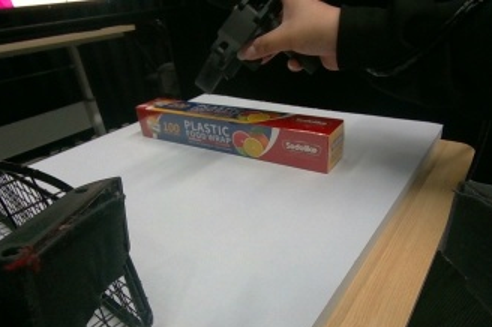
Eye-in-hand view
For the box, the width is 2.5 inches.
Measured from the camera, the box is 17.5 inches away.
